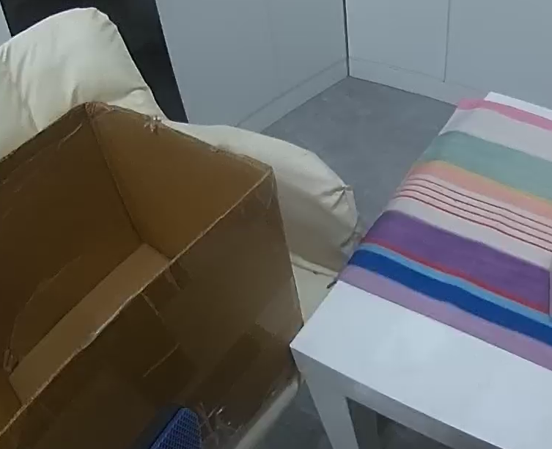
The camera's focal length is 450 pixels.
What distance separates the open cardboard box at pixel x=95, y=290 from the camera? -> 54.7 cm.
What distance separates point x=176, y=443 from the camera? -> 9.8 cm.
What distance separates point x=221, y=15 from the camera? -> 121.5 cm.
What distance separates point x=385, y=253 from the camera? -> 44.7 cm.
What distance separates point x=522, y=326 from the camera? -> 35.4 cm.
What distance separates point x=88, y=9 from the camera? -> 59.9 cm.
